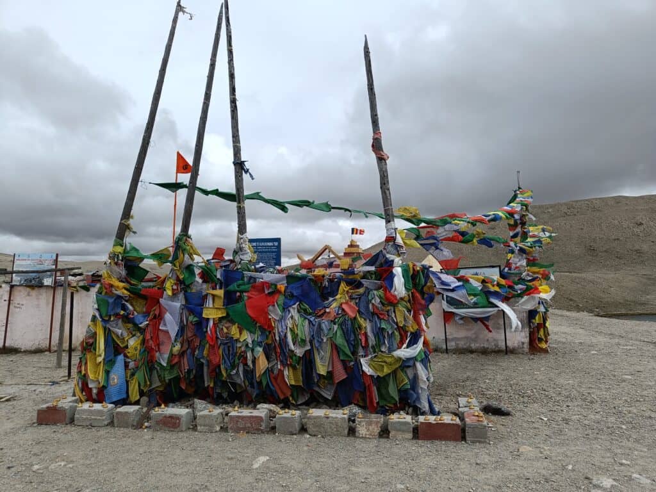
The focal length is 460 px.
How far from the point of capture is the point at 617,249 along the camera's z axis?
6481cm

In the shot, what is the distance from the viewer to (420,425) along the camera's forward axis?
18.0 ft

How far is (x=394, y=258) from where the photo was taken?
21.3ft

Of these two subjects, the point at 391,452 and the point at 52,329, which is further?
the point at 52,329

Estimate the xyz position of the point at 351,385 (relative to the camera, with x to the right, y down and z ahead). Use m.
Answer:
(0.33, 1.98, 6.48)

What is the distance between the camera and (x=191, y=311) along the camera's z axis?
6.86 m

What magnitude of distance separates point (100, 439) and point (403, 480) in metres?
3.78

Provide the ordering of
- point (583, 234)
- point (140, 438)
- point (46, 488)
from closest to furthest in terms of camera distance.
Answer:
point (46, 488), point (140, 438), point (583, 234)

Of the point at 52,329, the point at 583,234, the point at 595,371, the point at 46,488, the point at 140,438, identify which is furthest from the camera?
the point at 583,234

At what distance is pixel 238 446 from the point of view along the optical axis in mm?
5355

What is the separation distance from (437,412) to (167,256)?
459cm

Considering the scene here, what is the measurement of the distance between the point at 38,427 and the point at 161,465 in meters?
2.49

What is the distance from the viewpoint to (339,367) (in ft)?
20.9

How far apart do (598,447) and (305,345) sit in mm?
3727

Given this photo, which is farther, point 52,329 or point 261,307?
point 52,329

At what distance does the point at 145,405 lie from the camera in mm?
6926

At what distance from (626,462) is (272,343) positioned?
14.4 feet

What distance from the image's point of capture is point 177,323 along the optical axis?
6.71 meters

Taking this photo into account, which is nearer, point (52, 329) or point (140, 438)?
point (140, 438)

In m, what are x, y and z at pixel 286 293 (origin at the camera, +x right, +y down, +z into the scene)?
(-0.62, 0.70, 6.82)

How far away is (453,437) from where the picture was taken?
211 inches

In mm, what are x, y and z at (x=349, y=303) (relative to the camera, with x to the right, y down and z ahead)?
(308, 832, 6543)

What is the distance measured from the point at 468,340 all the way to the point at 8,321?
13.4 metres
